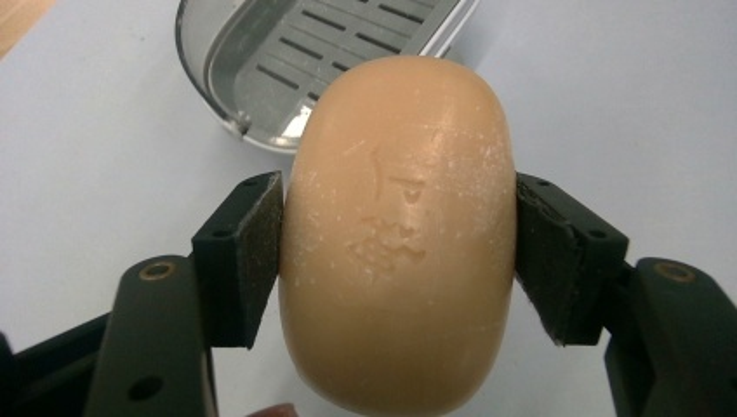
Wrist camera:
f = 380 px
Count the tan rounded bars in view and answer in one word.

One

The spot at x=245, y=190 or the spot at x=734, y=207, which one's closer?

the spot at x=245, y=190

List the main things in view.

A tan bar that looks like soap, a slotted metal dish and a black two-fingered gripper are in view, on a pale surface.

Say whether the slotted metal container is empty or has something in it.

The part of the slotted metal container in view is empty.

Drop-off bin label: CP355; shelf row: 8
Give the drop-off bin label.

CP355

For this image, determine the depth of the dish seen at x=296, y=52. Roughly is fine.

16 cm

